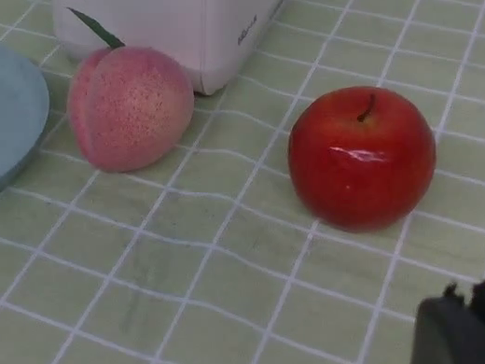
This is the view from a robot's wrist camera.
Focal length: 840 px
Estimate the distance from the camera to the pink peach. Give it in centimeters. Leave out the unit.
50.1
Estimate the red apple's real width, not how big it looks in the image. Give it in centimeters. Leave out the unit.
7.8
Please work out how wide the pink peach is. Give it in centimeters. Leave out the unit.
7.7
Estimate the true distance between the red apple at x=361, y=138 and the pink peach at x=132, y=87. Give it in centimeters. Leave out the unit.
13.5
